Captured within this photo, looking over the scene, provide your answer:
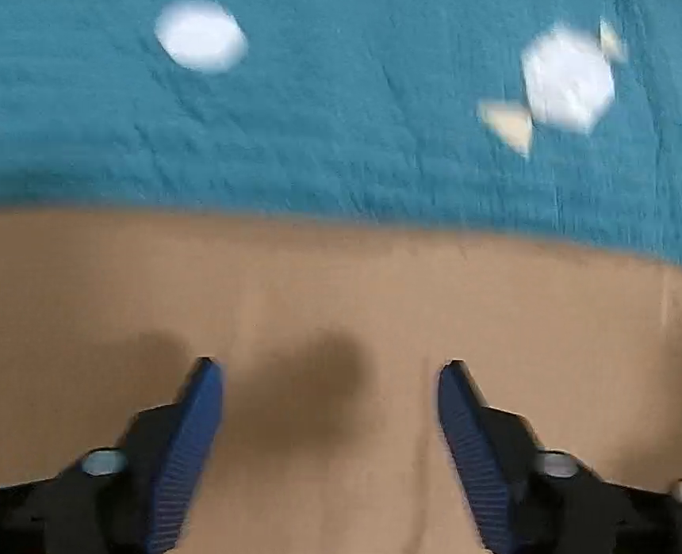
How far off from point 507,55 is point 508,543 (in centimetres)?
27.7

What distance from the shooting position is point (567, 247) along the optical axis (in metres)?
0.236

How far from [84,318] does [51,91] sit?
0.122 metres

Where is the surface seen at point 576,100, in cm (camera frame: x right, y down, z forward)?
(15.4, -11.2, 27.6)

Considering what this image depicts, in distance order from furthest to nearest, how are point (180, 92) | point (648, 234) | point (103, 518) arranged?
point (648, 234) → point (180, 92) → point (103, 518)

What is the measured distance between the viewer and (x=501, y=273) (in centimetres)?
22.5

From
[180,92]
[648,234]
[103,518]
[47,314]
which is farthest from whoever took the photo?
[648,234]

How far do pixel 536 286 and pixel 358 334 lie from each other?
9.4cm

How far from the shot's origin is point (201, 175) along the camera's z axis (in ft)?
0.724

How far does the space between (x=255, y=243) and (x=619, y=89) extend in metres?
0.276

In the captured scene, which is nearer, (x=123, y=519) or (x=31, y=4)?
(x=123, y=519)

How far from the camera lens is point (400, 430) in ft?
0.673

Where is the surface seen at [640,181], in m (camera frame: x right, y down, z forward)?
(0.201, -0.061, 0.280)

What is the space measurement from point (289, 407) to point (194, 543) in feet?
0.241

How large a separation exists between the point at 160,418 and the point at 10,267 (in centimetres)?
13.0

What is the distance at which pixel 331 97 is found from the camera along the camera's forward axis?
24.0cm

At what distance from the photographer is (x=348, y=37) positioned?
24.6cm

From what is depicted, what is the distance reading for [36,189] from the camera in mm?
200

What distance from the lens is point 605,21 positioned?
0.297 meters

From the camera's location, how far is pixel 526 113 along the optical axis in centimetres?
26.6

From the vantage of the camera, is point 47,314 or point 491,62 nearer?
point 47,314

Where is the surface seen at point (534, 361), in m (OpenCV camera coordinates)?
(0.095, 0.042, 0.225)
